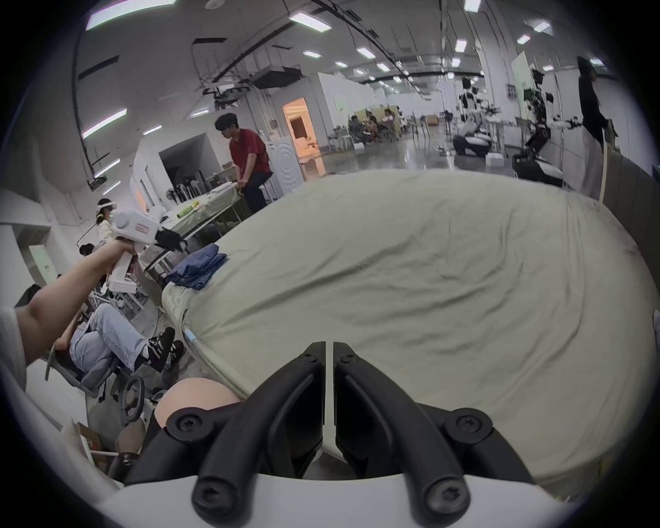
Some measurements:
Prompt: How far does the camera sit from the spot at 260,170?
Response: 5.7 feet

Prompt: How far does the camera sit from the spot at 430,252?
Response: 1.3 feet

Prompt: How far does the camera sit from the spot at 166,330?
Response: 2.2 feet

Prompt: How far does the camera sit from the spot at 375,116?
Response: 17.8 feet

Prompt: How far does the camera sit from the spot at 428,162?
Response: 9.4 feet

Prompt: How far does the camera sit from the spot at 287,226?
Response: 2.2 feet

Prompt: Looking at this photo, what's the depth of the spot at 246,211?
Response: 5.7 feet

